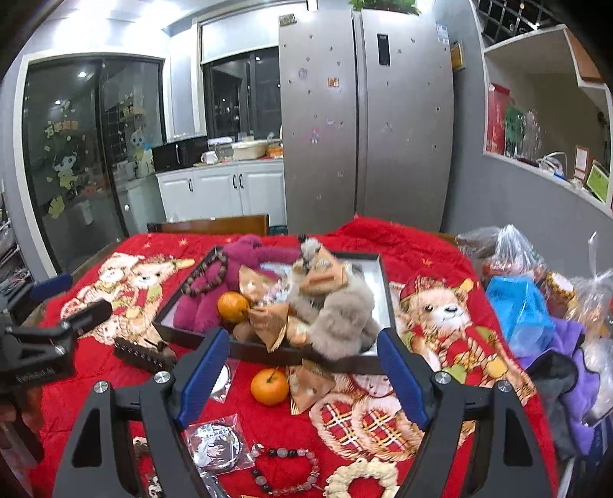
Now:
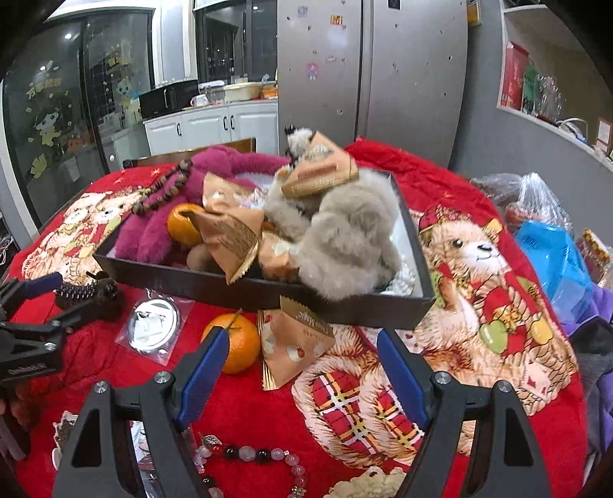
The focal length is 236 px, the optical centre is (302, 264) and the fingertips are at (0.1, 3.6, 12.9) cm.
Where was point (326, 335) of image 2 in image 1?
[330, 380]
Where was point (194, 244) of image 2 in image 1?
[238, 321]
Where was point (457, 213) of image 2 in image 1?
[433, 280]
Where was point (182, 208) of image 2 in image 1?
[228, 296]
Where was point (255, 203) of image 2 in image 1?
[279, 292]
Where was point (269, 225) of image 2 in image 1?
[291, 312]
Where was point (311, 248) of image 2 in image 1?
[319, 330]
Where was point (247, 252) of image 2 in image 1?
[279, 332]
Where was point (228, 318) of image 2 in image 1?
[268, 372]
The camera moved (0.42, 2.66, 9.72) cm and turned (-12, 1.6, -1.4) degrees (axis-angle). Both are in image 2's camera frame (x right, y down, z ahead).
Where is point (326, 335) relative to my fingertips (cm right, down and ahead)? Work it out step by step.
Same point in image 1: (330, 380)
Lens distortion: too large to triangulate
Depth ≈ 15.0 cm
Right of the camera ≈ 1.6 cm
Down from the camera ≈ 4.7 cm
Offset = (right, down, depth) − fingertips = (1.6, 4.7, 15.0) − (0.1, 3.6, 12.9) = (1.5, 1.1, 2.1) cm
Between the fingers? no
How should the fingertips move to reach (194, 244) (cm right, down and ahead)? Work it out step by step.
Same point in image 1: (238, 321)
Lens distortion: too large to triangulate
Depth ≈ 18.3 cm
Right of the camera ≈ -9.1 cm
Down from the camera ≈ -1.7 cm
Offset = (right, down, depth) − fingertips = (-9.1, -1.7, 18.3) − (0.1, 3.6, 12.9) = (-9.2, -5.3, 5.4) cm
Between the fingers? no
